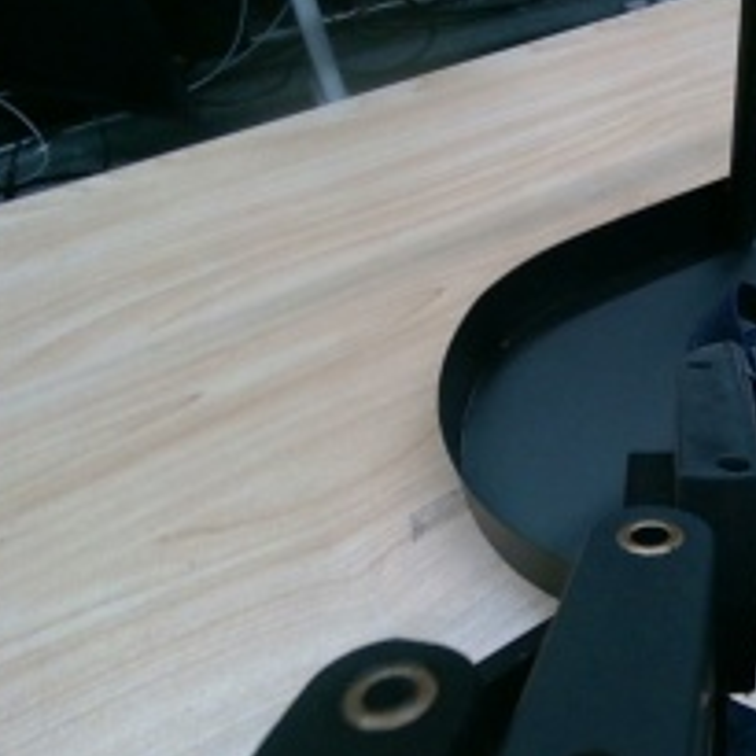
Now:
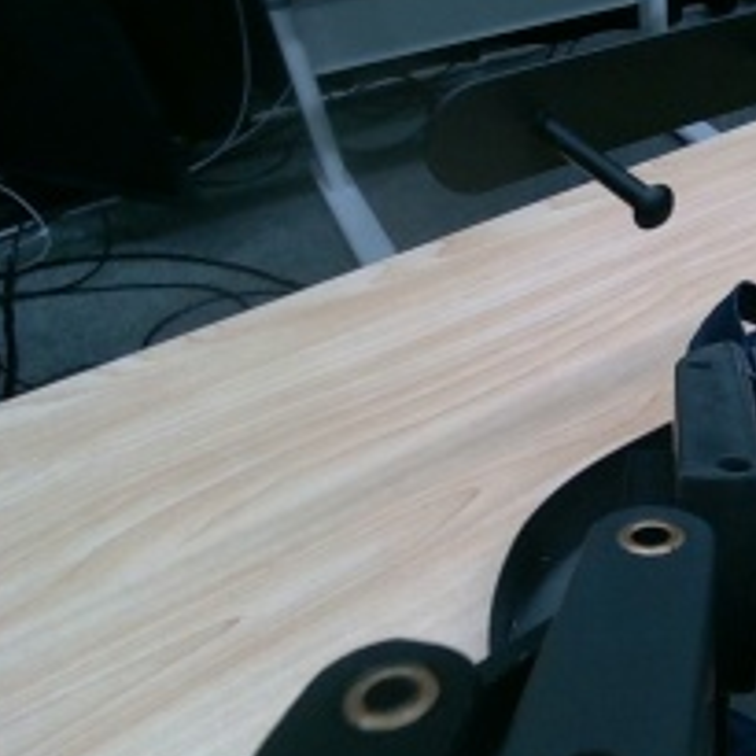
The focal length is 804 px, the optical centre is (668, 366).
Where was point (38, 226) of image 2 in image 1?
[38, 142]
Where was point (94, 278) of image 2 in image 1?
hidden
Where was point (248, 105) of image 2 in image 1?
[245, 25]
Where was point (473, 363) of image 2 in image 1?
[445, 183]
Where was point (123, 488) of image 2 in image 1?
[92, 285]
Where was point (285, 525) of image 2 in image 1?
[251, 316]
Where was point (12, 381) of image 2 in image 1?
hidden
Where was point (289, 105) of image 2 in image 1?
[287, 25]
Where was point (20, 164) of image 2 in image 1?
[17, 77]
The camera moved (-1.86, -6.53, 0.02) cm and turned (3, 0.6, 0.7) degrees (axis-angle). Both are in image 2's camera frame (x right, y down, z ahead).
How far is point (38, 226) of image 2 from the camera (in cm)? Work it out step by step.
Match in image 1: (38, 142)
Lens distortion: too large to triangulate
Depth ≈ 152.9 cm
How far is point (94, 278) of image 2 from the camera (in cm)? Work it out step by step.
Match in image 1: hidden, so can't triangulate
Depth ≈ 143.5 cm
